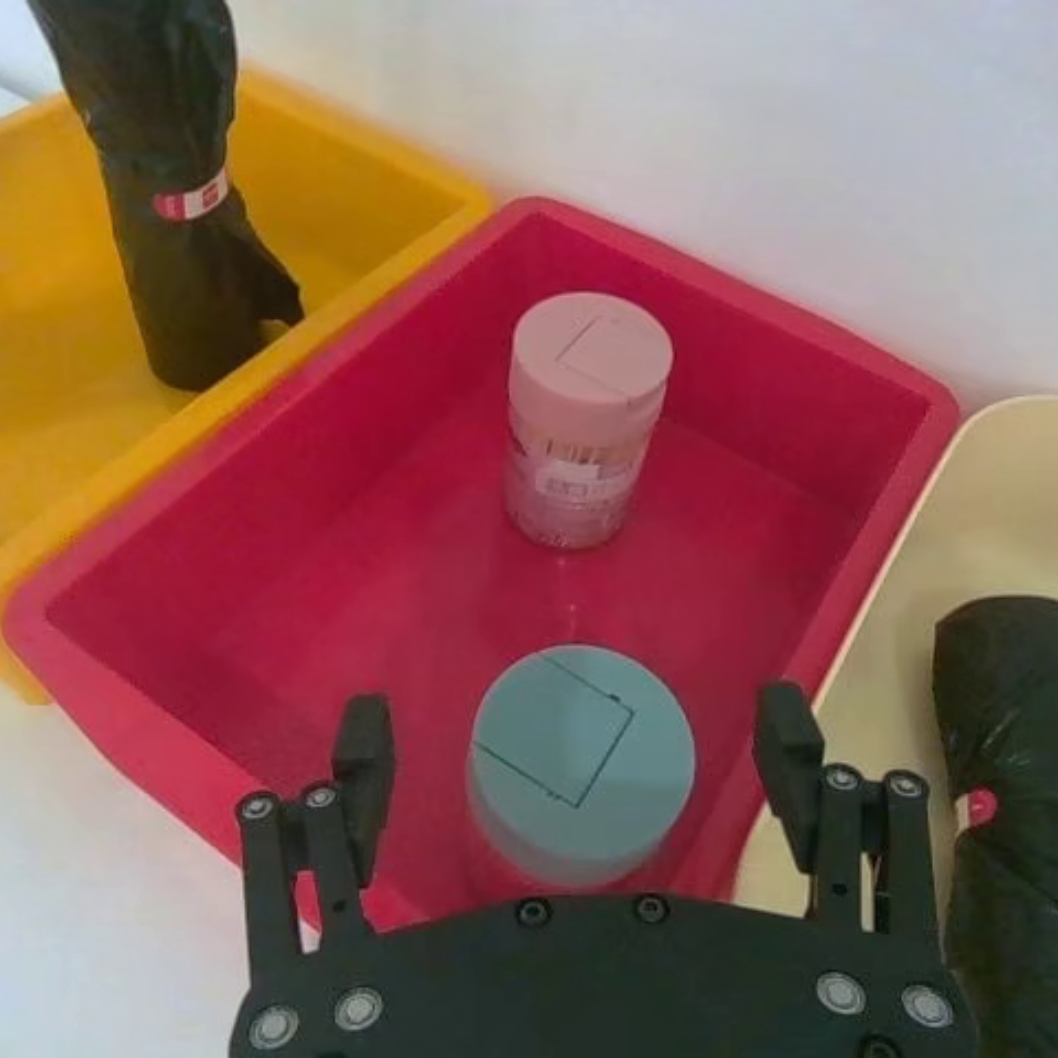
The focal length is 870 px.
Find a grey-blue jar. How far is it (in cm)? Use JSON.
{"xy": [580, 761], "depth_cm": 18.7}
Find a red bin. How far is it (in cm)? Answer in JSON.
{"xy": [272, 640], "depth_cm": 28.7}
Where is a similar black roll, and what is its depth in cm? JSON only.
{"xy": [1043, 838], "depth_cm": 23.2}
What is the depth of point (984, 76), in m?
0.245
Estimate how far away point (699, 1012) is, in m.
0.097
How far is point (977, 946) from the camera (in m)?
0.227
